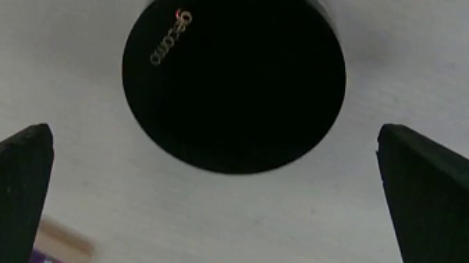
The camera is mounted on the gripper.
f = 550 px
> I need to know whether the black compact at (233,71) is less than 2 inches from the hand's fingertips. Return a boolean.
True
